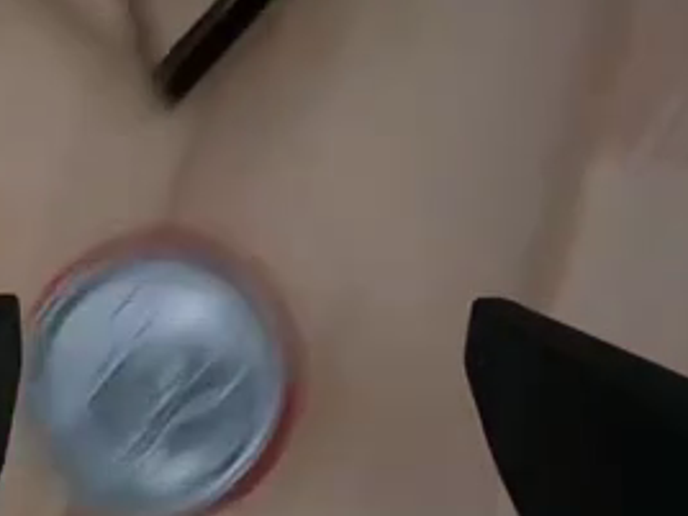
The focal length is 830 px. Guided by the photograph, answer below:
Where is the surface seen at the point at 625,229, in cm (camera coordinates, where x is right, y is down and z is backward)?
(9.5, -1.1, -31.3)

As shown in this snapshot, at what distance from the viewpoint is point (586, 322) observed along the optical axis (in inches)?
12.10

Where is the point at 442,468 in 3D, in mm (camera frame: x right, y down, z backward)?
(31, 70, -295)

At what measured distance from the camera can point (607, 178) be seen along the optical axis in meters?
0.314

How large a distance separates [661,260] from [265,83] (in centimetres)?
15.0

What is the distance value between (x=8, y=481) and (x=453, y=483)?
0.150 metres

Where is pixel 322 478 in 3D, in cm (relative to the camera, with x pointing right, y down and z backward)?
(-0.9, 7.4, -28.9)

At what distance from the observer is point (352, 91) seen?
1.005ft

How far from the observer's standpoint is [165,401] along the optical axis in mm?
169

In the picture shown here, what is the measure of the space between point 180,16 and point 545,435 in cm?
20.3

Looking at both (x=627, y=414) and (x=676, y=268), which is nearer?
(x=627, y=414)

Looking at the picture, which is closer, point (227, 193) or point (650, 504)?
point (650, 504)

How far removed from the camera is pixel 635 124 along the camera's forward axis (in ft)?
1.042

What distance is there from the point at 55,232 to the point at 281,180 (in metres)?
0.084

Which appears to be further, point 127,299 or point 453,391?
point 453,391

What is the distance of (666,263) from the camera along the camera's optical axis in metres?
0.313

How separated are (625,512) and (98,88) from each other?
10.02 inches

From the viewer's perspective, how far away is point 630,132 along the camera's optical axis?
0.317 m

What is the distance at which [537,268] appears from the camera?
307 mm

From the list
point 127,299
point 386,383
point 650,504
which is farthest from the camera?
point 386,383

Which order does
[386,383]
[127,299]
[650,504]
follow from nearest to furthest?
[650,504] → [127,299] → [386,383]

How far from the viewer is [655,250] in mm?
313

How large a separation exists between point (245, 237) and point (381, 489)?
0.315 feet
